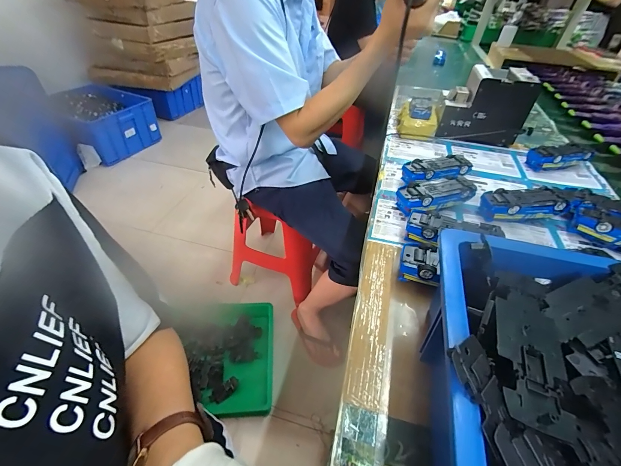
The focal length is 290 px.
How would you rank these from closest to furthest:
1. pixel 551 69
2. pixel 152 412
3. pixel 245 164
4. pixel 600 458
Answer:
1. pixel 600 458
2. pixel 152 412
3. pixel 245 164
4. pixel 551 69

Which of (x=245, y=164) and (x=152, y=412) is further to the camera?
(x=245, y=164)

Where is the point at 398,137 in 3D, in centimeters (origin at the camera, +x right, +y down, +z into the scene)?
(22.0, -24.0, 73.7)

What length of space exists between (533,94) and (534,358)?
671 mm

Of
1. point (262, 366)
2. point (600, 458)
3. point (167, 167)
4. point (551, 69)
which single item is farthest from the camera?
point (167, 167)

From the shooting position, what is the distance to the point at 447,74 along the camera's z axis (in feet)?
4.523

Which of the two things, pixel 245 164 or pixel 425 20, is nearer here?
pixel 425 20

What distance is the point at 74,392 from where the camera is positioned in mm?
193

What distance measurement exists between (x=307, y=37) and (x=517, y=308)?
81.8 centimetres

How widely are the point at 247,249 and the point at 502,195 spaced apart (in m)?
0.859

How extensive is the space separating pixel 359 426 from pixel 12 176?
32.9cm

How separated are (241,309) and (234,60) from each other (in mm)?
853

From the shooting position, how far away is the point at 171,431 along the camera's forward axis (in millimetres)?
216

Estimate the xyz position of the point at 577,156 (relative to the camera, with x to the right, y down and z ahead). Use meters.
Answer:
(0.566, -0.162, 0.624)

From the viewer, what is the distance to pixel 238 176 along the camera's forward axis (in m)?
0.866

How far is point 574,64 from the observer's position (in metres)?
1.265

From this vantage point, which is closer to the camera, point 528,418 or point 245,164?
point 528,418

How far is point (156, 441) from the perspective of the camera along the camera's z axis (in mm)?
212

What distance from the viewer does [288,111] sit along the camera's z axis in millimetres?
622

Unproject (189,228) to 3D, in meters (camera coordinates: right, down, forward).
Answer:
(-0.711, -0.025, 1.724)

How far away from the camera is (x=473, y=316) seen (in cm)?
24.2

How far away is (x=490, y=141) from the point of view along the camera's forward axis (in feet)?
2.370

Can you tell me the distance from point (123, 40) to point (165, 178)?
1107 millimetres
